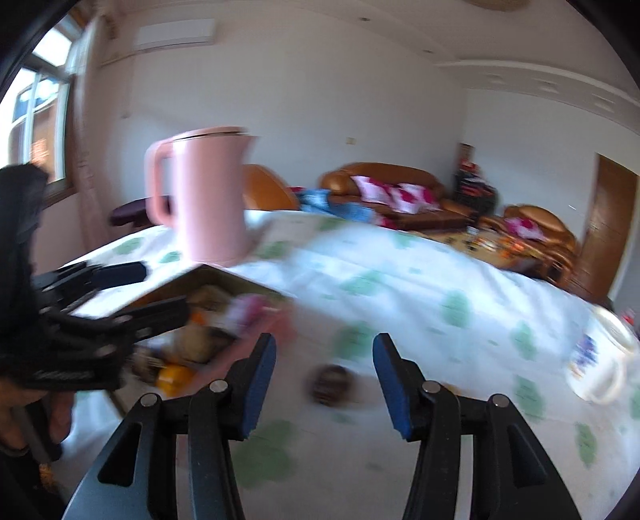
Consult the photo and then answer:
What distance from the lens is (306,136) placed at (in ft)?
7.84

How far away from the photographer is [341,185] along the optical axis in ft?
8.05

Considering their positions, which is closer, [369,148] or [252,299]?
[252,299]

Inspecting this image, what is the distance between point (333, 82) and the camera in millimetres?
2188

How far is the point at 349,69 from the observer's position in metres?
2.18

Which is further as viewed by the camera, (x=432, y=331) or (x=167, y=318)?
(x=432, y=331)

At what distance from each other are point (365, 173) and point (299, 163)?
76.4 centimetres

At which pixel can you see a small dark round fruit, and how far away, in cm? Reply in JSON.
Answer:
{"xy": [329, 379], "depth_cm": 18.7}

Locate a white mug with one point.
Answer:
(600, 360)

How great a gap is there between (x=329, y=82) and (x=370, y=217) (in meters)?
1.94

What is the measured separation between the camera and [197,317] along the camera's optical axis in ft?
0.75

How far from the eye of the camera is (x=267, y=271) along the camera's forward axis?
0.38 m

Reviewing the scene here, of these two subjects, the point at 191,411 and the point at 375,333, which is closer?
the point at 191,411

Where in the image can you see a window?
[36, 107]

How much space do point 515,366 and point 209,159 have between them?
1.643 feet

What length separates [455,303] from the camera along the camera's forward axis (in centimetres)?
32.2

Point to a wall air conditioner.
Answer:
(175, 36)

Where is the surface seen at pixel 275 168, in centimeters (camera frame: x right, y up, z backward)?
(-50.2, 113.4, -239.2)

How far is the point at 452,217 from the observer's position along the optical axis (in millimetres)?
2651

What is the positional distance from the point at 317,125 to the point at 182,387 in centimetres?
284.2

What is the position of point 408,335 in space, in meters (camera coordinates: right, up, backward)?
(0.101, -0.070, -0.272)
